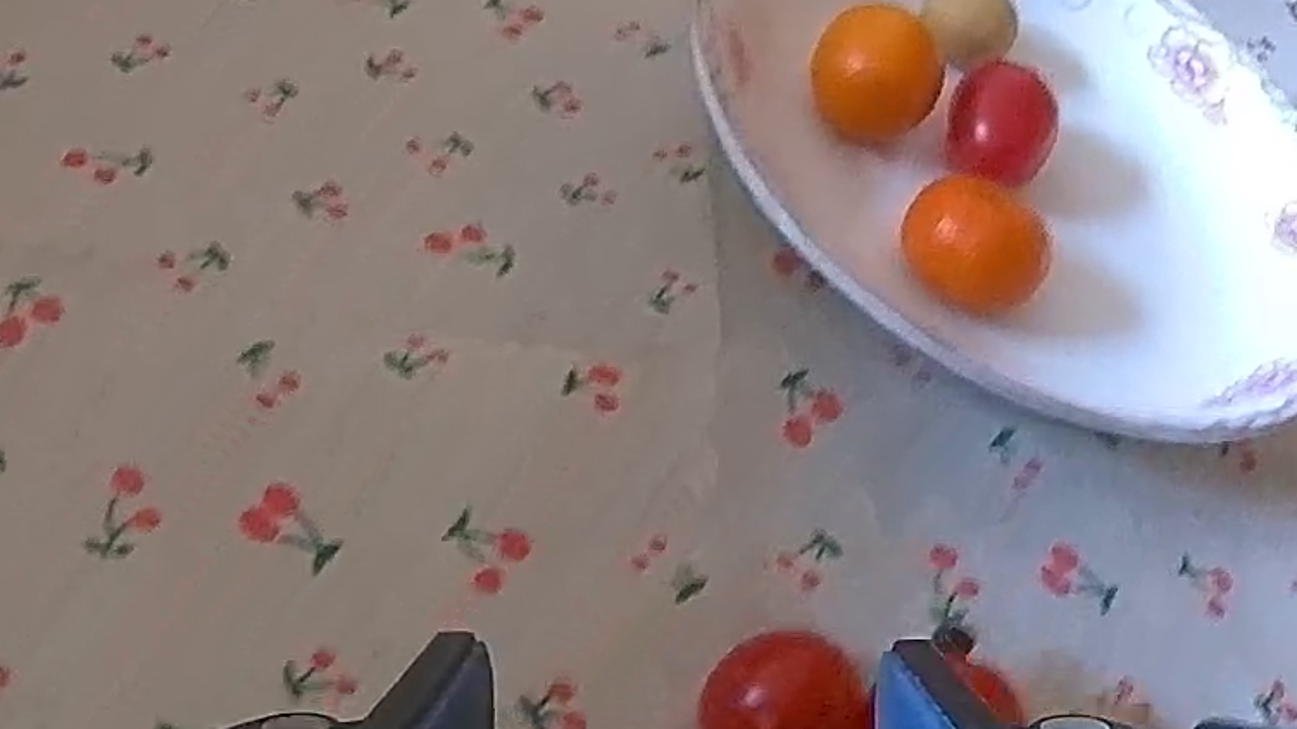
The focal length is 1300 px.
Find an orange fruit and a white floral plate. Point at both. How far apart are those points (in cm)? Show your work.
Orange fruit: pixel (873, 57), depth ~ 29.7 cm
White floral plate: pixel (1199, 305), depth ~ 31.5 cm
Gap in the image plane ~ 10.4 cm
Depth gap = 31.5 - 29.7 = 1.8 cm
Straight-line distance = sqrt(gap in the image plane**2 + depth gap**2) = sqrt(10.4**2 + 1.8**2) = 10.6 cm
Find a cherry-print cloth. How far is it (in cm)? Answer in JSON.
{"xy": [183, 252], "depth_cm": 24.6}
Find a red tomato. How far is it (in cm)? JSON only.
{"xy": [1008, 119], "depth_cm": 30.7}
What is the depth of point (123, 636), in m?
0.20
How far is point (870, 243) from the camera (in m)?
0.29
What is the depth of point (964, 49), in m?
0.34
